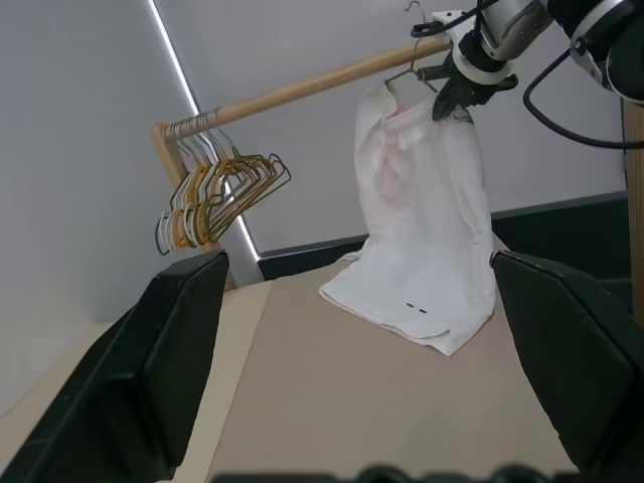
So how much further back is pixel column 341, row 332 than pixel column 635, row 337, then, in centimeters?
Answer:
Roughly 45 centimetres farther from the camera.
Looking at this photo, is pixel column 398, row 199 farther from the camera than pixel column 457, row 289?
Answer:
yes
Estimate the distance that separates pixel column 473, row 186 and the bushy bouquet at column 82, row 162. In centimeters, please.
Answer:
I can't spot any bushy bouquet.
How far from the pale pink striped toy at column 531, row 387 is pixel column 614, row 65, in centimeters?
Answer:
I don't see a pale pink striped toy.
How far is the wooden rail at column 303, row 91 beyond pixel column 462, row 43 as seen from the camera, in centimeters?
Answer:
25 centimetres.
